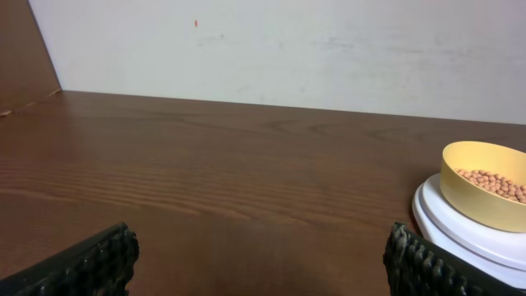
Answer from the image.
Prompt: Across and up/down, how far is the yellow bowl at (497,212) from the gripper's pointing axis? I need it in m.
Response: right by 0.222 m, down by 0.094 m

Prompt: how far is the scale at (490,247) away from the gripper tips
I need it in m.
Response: 0.273 m

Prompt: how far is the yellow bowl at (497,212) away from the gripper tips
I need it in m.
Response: 0.274 m

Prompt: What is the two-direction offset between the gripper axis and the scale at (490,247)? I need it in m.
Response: right by 0.215 m, down by 0.124 m

